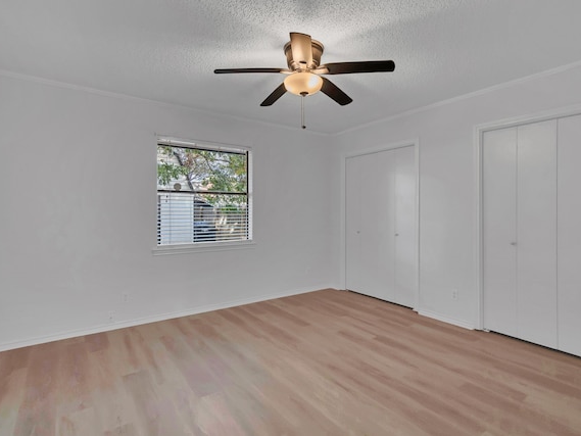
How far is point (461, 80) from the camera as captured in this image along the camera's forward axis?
3121mm

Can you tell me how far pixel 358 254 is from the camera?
197 inches

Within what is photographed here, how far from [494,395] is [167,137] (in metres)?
4.02

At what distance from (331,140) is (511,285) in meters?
3.32

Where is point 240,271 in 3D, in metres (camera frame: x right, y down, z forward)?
(-0.69, 0.74, 4.47)

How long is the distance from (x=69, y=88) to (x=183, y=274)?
2.32 meters

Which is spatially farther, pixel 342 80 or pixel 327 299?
pixel 327 299

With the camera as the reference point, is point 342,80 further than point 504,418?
Yes

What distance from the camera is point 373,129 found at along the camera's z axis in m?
4.66

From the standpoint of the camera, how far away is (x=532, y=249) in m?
3.09

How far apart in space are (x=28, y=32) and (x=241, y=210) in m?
2.79

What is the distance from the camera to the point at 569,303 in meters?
2.85

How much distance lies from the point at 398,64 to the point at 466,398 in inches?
105

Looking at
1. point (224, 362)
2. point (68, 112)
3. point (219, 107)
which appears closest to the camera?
point (224, 362)

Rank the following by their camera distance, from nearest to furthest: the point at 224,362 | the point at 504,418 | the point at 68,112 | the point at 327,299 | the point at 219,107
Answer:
the point at 504,418, the point at 224,362, the point at 68,112, the point at 219,107, the point at 327,299

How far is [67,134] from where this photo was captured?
10.9ft

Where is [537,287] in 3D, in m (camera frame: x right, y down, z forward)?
(2.38, 0.67, 3.06)

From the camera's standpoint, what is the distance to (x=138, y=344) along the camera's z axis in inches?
124

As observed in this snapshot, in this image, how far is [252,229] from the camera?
456 centimetres

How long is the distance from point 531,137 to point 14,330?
5.28 meters

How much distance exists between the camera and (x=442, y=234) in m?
3.79

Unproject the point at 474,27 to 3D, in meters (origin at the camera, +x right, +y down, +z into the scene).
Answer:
(1.28, -1.33, 2.22)

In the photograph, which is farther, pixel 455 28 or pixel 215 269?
pixel 215 269
